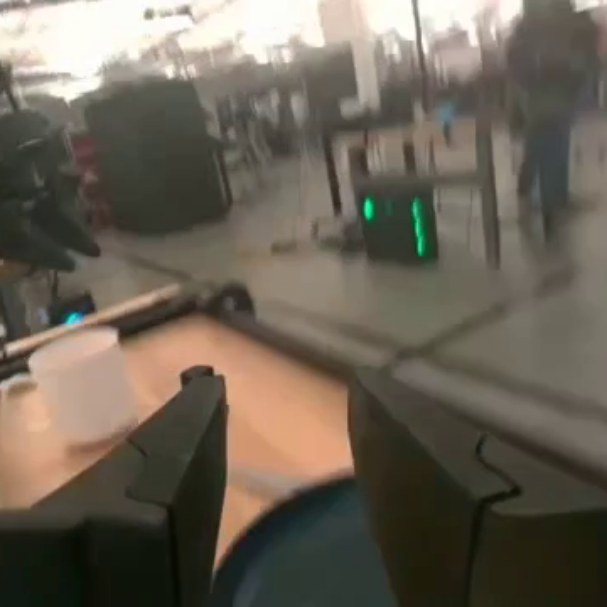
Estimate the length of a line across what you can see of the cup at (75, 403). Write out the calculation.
Physical span ~ 10.6 cm
Edges: (57, 342), (87, 442)
Span in pixels = sqrt((87 - 57)**2 + (442 - 342)**2) = 104 px
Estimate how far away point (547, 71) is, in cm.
328.7
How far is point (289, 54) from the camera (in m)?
4.17
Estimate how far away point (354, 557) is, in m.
0.31
